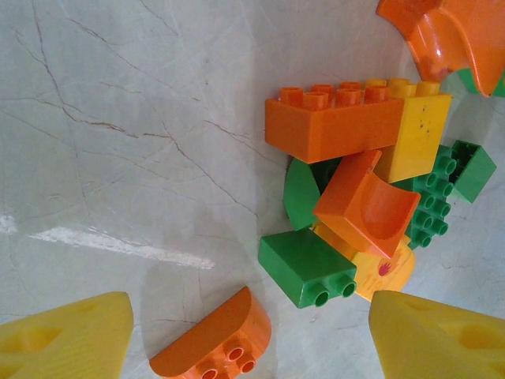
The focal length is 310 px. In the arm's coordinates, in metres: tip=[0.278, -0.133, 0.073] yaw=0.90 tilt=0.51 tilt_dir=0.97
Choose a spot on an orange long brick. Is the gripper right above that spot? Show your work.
Orange long brick: pixel (323, 124)
Spot straight below the gripper: (187, 225)
Error right in the picture ~ 0.044 m
Error up in the picture ~ 0.046 m
Picture right, in the arm's axes = (cos(yaw), sin(yaw)) = (cos(0.90), sin(0.90)) = (0.622, 0.783)
Picture up, in the arm's axes = (-sin(yaw), cos(yaw)) = (-0.783, 0.622)
Move = error right * picture right + error up * picture up = 0.044 * (0.622, 0.783) + 0.046 * (-0.783, 0.622) = (-0.009, 0.063) m
Goal = tip + move = (0.278, -0.133) + (-0.009, 0.063) = (0.269, -0.070) m
Length of the move = sqrt((-0.009)**2 + 0.063**2) = 0.064 m
Lined up (within 0.02 m)? 0.064 >= 0.02, so no
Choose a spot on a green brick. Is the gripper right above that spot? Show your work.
Green brick: pixel (309, 270)
Spot straight below the gripper: (187, 225)
Error right in the picture ~ 0.044 m
Error up in the picture ~ -0.020 m
Picture right, in the arm's axes = (cos(yaw), sin(yaw)) = (cos(0.90), sin(0.90)) = (0.622, 0.783)
Picture up, in the arm's axes = (-sin(yaw), cos(yaw)) = (-0.783, 0.622)
Move = error right * picture right + error up * picture up = 0.044 * (0.622, 0.783) + (-0.020) * (-0.783, 0.622) = (0.043, 0.022) m
Goal = tip + move = (0.278, -0.133) + (0.043, 0.022) = (0.321, -0.111) m
Length of the move = sqrt(0.043**2 + 0.022**2) = 0.048 m
Lined up (within 0.02 m)? 0.048 >= 0.02, so no
